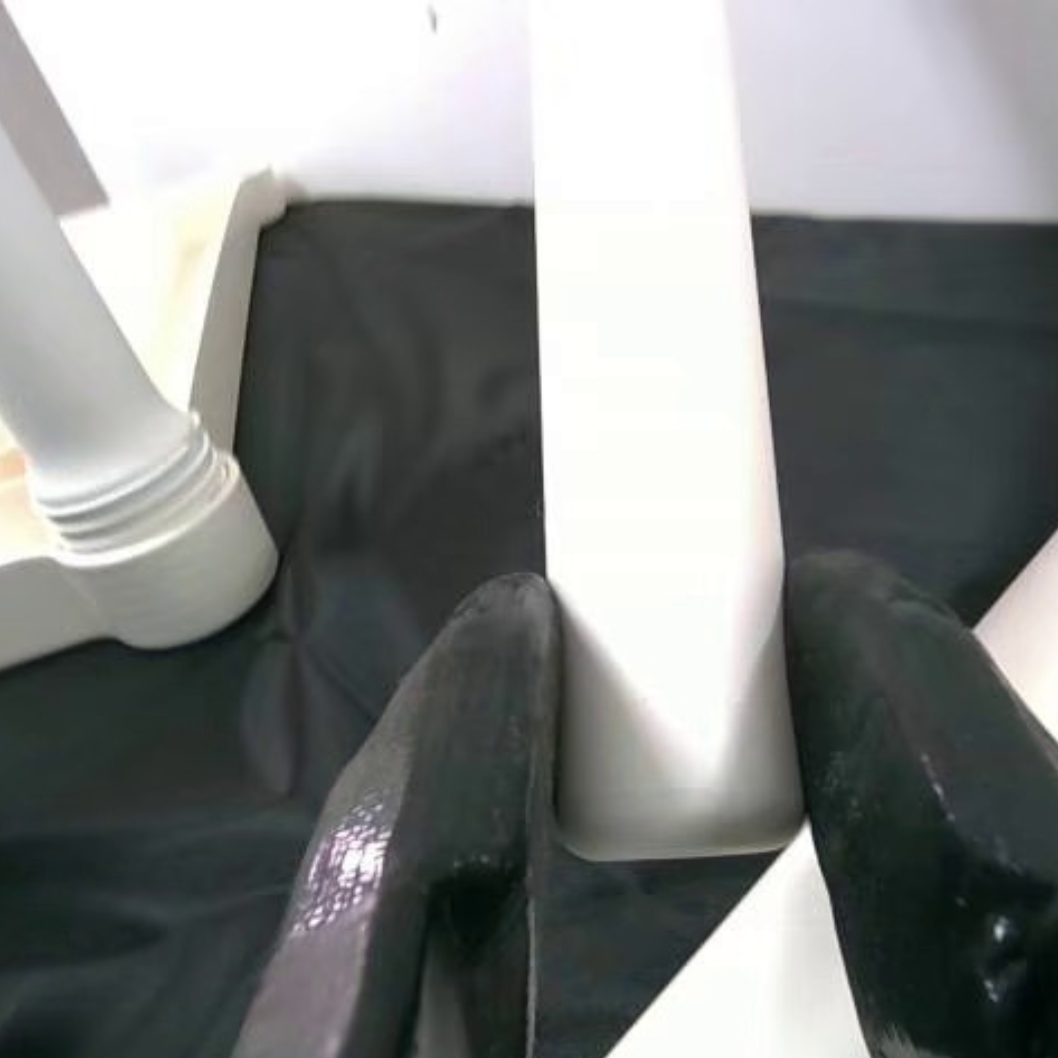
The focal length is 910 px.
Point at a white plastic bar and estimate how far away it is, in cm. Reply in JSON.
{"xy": [658, 475], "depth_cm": 9.4}
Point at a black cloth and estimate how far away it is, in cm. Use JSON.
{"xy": [83, 915], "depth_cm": 19.0}
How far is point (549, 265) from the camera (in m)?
0.109
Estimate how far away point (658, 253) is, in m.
0.107
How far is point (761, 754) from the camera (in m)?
0.084
